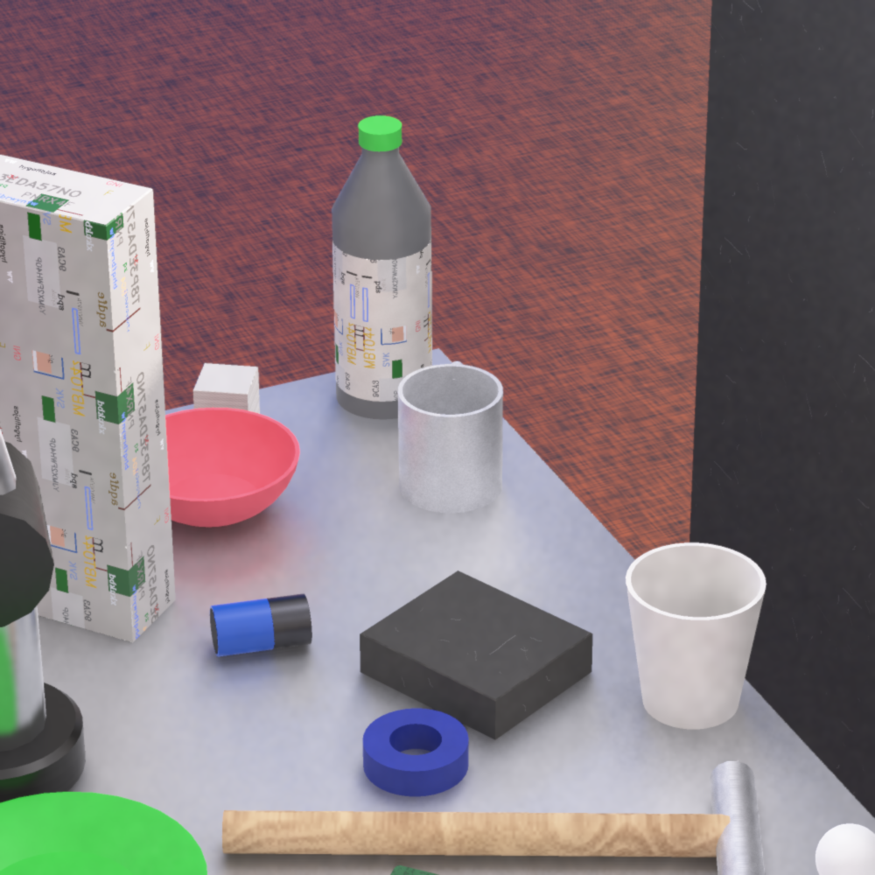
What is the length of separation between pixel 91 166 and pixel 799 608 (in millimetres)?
1789

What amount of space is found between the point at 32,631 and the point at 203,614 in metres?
0.22

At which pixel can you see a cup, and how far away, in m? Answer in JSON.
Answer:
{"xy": [693, 630], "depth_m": 1.963}

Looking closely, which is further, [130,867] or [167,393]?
[167,393]

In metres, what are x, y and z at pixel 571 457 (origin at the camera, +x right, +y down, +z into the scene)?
(0.142, 0.021, 3.458)

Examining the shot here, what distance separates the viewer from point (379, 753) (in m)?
1.96

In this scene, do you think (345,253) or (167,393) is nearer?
(345,253)

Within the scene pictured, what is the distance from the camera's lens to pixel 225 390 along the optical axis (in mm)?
2298

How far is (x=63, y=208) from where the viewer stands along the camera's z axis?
6.436ft

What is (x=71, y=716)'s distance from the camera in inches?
77.60

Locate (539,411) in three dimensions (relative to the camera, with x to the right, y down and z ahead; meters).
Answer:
(0.111, -0.028, 3.539)

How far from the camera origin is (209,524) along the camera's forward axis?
219.5 centimetres

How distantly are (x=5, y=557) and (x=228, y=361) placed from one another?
178.6 cm

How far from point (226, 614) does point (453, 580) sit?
150 mm

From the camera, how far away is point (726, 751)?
2.00 meters

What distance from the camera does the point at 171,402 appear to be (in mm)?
3559

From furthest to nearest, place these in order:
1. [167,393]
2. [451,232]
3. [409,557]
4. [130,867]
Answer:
1. [451,232]
2. [167,393]
3. [409,557]
4. [130,867]

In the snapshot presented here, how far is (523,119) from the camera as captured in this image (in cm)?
417.0
